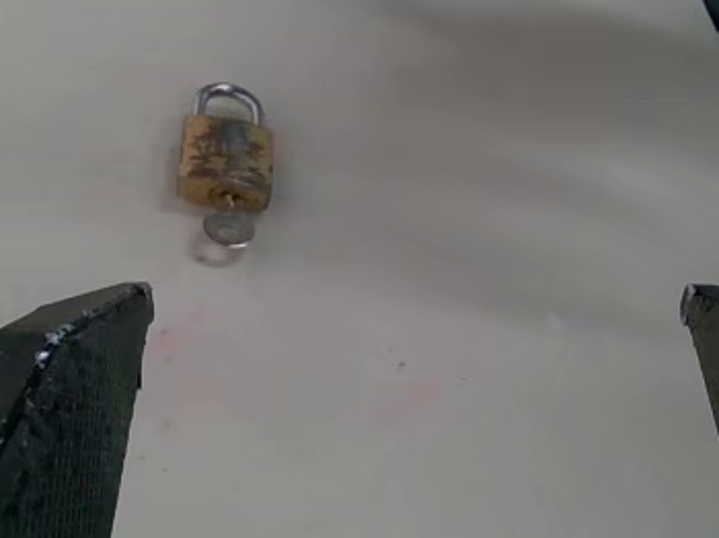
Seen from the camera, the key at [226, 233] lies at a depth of 7.2 inches.
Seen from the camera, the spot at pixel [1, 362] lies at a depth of 2.9 inches.
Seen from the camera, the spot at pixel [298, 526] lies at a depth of 5.6 inches.
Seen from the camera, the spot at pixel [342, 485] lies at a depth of 5.9 inches.
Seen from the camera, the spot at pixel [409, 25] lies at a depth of 10.5 inches.
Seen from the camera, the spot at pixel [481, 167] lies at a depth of 8.8 inches.
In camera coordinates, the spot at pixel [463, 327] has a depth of 7.2 inches.
